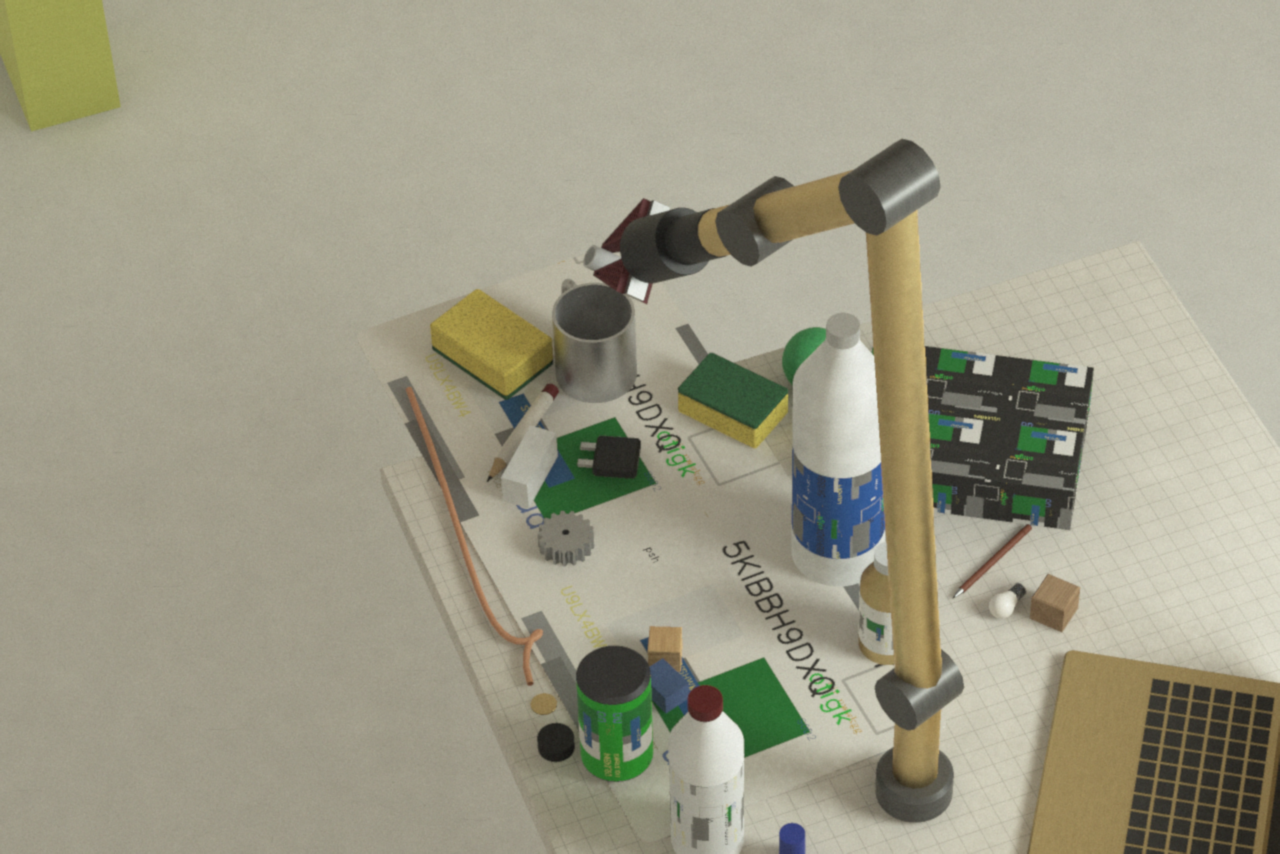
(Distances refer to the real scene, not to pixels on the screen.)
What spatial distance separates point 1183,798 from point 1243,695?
132 mm

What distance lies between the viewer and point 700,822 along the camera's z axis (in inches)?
126.94

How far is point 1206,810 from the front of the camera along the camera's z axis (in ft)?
10.793

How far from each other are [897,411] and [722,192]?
205.9cm

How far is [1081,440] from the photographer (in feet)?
11.570

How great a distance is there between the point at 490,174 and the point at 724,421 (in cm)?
149.1

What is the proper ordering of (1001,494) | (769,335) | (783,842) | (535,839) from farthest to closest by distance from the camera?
(769,335), (535,839), (1001,494), (783,842)

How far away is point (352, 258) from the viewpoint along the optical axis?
492.4cm

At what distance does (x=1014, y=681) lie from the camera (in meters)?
3.408

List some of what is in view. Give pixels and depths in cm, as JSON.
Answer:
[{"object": "can", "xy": [615, 713], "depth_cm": 326.0}]

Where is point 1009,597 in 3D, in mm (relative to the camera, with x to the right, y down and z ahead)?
(344, 159, 3448)

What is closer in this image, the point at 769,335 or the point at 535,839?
the point at 535,839

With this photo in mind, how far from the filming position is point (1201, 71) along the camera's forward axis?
5.126 metres

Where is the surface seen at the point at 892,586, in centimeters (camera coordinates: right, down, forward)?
(21.2, 13.4, 310.8)

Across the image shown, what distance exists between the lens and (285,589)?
4546mm

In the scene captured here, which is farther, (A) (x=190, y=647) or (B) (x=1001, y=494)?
(A) (x=190, y=647)

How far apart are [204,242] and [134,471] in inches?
16.11

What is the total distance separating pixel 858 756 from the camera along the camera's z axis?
3352mm
